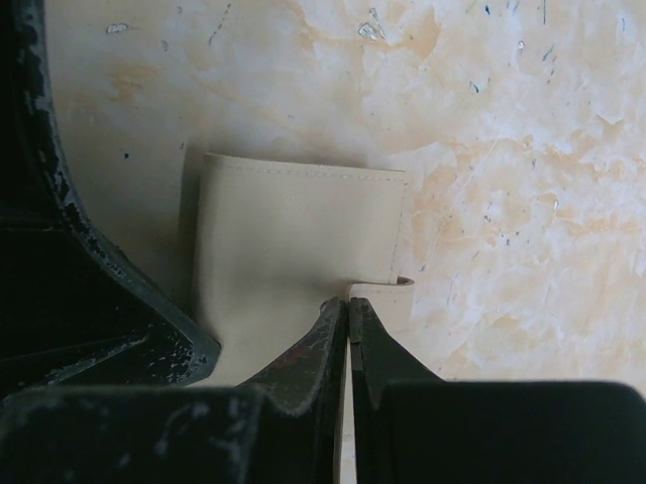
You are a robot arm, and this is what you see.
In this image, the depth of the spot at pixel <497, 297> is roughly 21.9 cm.
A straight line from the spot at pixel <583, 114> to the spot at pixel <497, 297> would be 11.2 cm long.
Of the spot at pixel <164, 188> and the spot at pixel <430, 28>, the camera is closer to the spot at pixel <164, 188>.
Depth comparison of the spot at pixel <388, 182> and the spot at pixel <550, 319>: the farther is the spot at pixel <550, 319>.
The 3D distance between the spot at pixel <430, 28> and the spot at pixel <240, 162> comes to 10.5 cm.
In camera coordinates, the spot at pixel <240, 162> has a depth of 13.2 cm.
